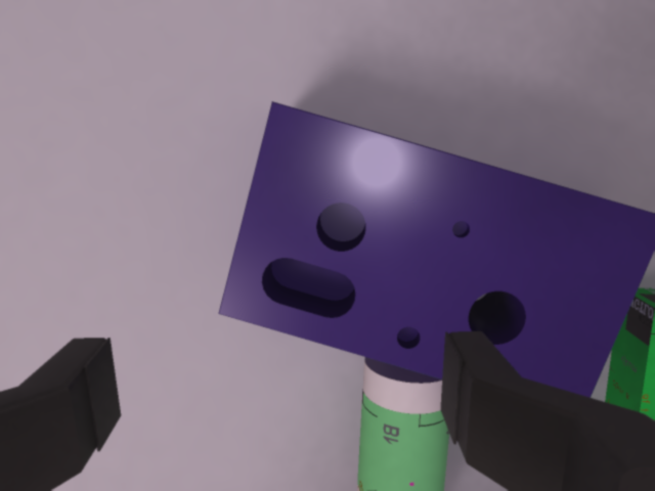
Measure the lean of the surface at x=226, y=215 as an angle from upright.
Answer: 90 deg
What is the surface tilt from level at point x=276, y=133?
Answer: 0 deg
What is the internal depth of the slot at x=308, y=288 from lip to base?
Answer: 2.4 cm
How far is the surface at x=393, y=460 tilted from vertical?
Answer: 73 deg
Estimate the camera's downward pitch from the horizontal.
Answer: 78 deg
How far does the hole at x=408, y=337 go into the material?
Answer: 0.8 cm
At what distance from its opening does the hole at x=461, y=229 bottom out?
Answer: 0.6 cm
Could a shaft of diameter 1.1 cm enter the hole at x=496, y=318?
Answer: yes
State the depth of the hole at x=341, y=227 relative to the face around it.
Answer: 2.1 cm
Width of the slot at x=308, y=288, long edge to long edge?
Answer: 2.0 cm
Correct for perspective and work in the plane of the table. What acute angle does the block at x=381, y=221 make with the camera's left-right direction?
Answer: 16 deg
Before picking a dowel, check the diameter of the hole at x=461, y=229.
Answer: 0.7 cm
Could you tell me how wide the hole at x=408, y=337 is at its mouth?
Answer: 1.0 cm
